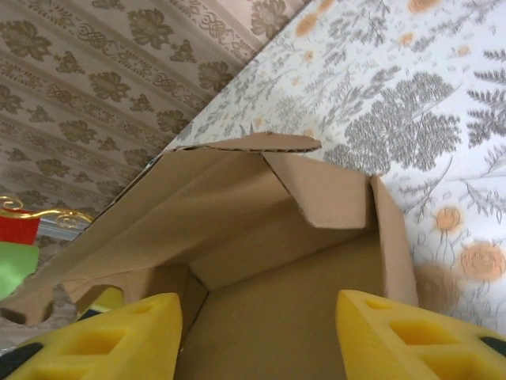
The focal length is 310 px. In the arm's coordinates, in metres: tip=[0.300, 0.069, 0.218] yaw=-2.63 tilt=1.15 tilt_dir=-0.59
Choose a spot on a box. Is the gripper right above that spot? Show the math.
Box: at (251, 229)
Going straight down, the gripper lands at: (461, 334)
Gap right in the picture ~ -0.143 m
Gap up in the picture ~ 0.107 m
Picture right, in the arm's axes = (cos(yaw), sin(yaw)) = (cos(-2.63), sin(-2.63)) = (-0.872, -0.490)
Picture up, in the arm's axes = (-sin(yaw), cos(yaw)) = (0.490, -0.872)
Move = gap right * picture right + gap up * picture up = -0.143 * (-0.872, -0.490) + 0.107 * (0.490, -0.872) = (0.177, -0.023) m
Goal = tip + move = (0.300, 0.069) + (0.177, -0.023) = (0.477, 0.046) m
Length of the move = sqrt(0.177**2 + (-0.023)**2) = 0.178 m
Lined up (within 0.02 m)? 0.178 >= 0.02, so no
